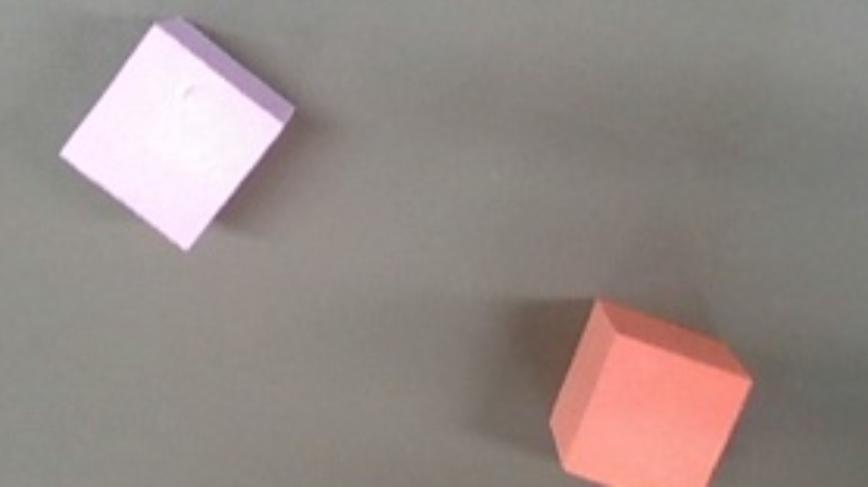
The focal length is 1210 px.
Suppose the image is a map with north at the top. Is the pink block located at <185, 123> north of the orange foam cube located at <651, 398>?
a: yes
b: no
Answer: a
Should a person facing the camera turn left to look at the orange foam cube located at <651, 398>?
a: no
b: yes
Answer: b
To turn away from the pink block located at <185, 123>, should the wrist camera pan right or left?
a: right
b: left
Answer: a
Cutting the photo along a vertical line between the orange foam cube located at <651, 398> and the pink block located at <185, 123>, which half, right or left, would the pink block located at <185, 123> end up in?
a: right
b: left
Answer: b
